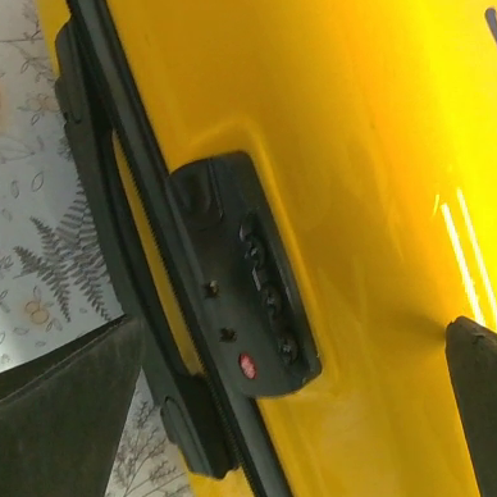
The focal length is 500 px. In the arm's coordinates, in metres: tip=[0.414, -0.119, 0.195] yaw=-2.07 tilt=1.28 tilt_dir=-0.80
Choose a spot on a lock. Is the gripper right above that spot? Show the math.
Lock: at (250, 276)
Going straight down, the gripper lands at: (266, 329)
Offset right in the image ≈ -0.008 m
Offset up in the image ≈ 0.015 m
Image right, in the arm's axes = (cos(yaw), sin(yaw)) = (cos(-2.07), sin(-2.07)) = (-0.479, -0.878)
Image up, in the arm's axes = (-sin(yaw), cos(yaw)) = (0.878, -0.479)
Move = offset right × image right + offset up × image up = -0.008 × (-0.479, -0.878) + 0.015 × (0.878, -0.479) = (0.017, 0.000) m
Target = tip + move = (0.414, -0.119) + (0.017, 0.000) = (0.431, -0.119) m
Length of the move = √(0.017² + 0.000²) = 0.017 m
Lined up (within 0.02 m)? 0.017 < 0.02, so yes
